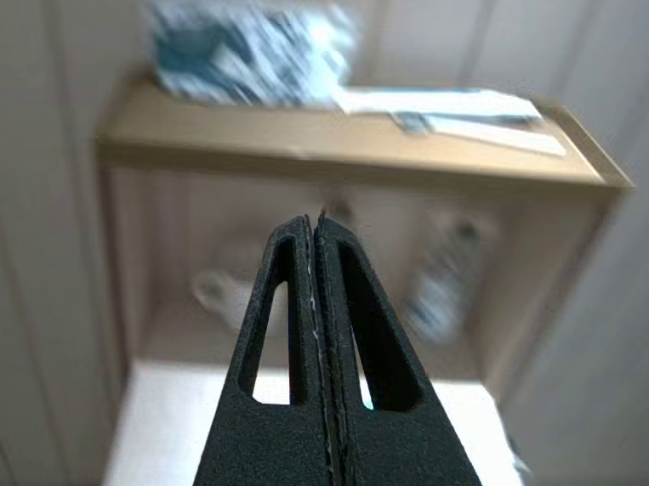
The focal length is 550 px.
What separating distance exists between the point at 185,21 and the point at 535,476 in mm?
1341

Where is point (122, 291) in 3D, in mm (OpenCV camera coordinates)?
(-219, 52, 577)

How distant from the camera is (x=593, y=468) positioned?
1.42 m

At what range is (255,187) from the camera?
0.69m

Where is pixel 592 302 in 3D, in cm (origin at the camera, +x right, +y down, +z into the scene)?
(45.5, 10.3, 99.6)

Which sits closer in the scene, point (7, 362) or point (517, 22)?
point (517, 22)

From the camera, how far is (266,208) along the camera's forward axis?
713 millimetres

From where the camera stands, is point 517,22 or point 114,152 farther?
point 517,22

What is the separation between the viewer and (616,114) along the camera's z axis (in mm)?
741

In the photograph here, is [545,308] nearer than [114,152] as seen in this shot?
No

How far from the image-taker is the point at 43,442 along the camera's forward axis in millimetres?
1111

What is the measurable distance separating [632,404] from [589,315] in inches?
14.20

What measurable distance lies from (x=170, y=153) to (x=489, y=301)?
0.47 metres

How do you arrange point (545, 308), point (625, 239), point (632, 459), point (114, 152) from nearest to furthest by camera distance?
1. point (114, 152)
2. point (545, 308)
3. point (625, 239)
4. point (632, 459)

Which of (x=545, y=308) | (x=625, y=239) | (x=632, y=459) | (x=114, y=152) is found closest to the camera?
(x=114, y=152)

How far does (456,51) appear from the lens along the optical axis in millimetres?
657

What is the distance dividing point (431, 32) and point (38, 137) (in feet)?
1.59

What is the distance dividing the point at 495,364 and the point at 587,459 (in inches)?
34.38

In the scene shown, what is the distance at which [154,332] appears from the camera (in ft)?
2.34

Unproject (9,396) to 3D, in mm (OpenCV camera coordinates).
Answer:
(-606, 296, 992)

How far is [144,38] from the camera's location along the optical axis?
0.59 m

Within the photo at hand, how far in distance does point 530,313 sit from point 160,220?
45.9 cm

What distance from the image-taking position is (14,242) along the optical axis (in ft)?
2.46
